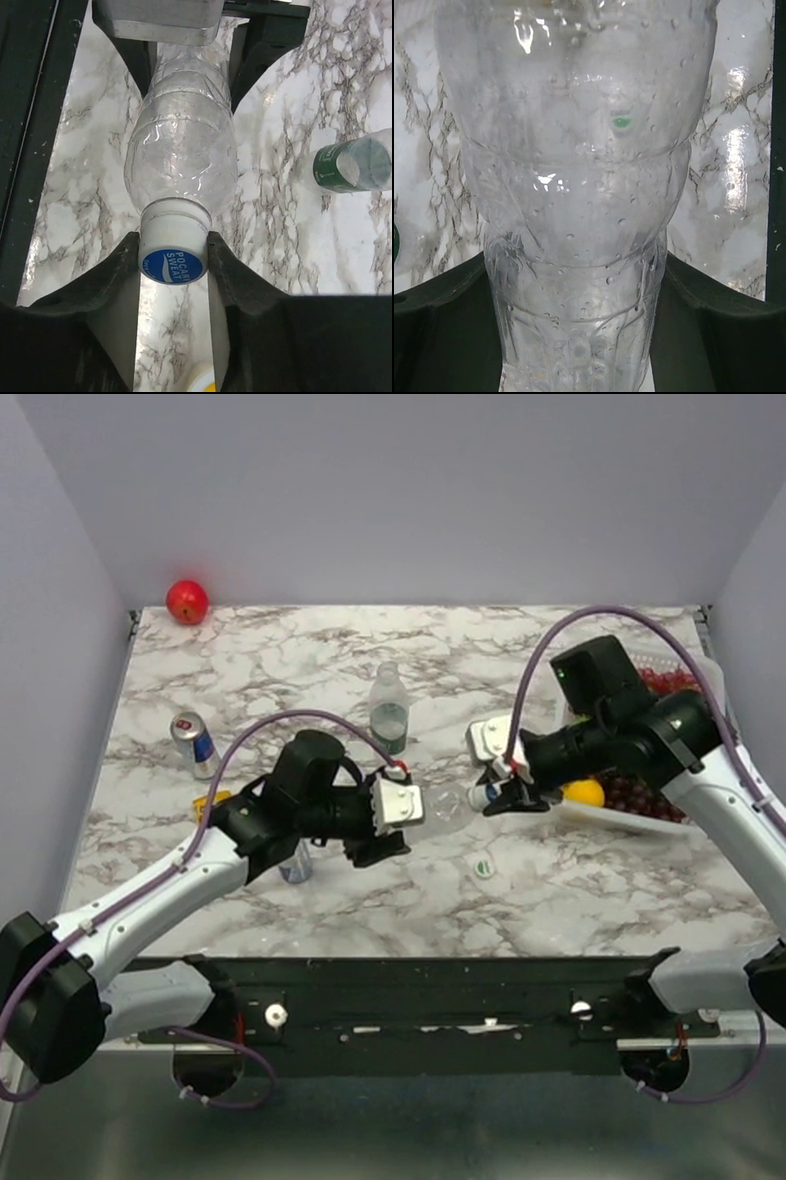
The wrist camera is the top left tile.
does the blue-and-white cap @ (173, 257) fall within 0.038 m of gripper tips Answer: Yes
